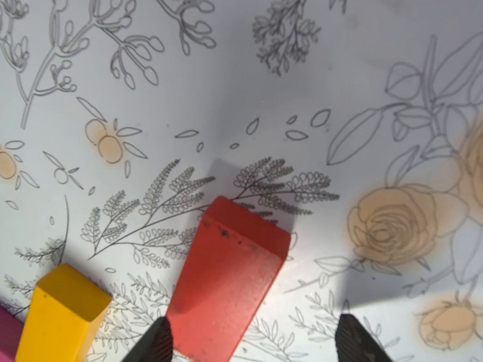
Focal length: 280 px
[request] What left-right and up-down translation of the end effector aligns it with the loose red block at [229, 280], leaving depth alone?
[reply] Left by 0.8 centimetres, then up by 1.7 centimetres
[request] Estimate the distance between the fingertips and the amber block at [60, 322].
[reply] 8.9 centimetres
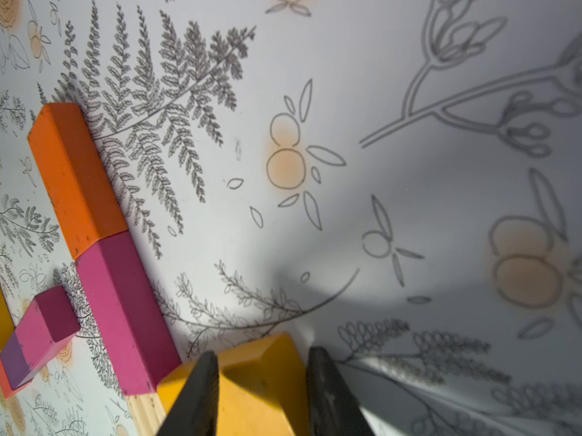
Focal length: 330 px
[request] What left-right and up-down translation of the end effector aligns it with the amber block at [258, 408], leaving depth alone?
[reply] Left by 0.1 centimetres, then down by 1.0 centimetres
